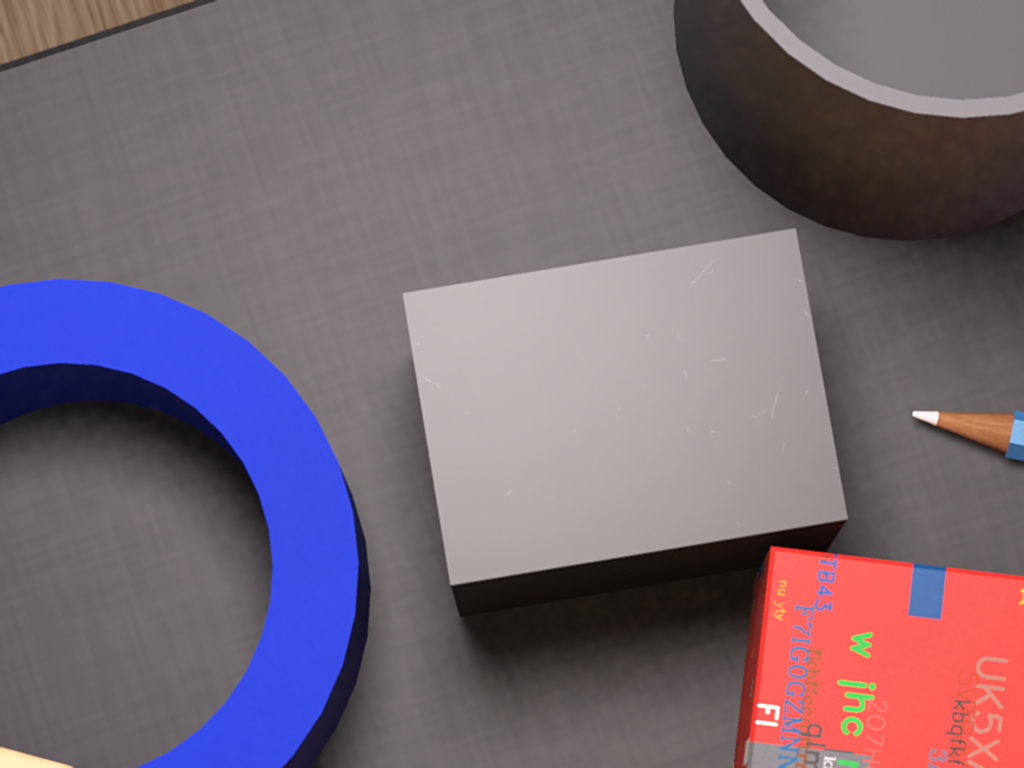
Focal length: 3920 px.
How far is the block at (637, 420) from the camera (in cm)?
69.6
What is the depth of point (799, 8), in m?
0.765
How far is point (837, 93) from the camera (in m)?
0.657
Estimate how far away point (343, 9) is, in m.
0.770
